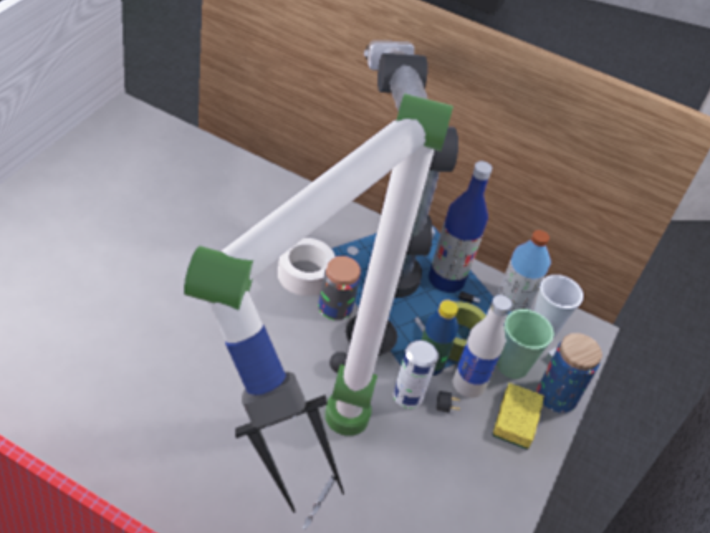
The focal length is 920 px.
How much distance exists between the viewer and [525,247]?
67.27 inches

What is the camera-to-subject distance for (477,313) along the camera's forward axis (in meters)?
1.734

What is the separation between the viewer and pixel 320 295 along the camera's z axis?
1.720 m

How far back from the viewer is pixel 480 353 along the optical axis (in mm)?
1571

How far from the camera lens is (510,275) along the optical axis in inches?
68.77

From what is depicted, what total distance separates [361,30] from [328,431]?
99.0 cm

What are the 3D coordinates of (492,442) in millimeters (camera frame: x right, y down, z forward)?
(237, 303, 1606)

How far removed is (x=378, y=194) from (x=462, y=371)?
0.879 m

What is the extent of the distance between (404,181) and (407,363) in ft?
1.454

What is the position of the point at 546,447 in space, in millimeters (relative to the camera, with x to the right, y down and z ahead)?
(333, 313, 1616)

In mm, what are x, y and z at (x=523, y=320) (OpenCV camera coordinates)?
(308, 97, 1687)

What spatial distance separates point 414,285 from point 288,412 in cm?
76.3

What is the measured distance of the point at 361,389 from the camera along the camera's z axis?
58.93 inches

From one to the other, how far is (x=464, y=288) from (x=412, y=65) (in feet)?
1.484

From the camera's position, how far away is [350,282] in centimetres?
165.5

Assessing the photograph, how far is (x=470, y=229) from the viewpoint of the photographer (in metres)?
1.691

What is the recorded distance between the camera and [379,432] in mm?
1585

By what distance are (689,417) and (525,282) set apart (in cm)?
47.1
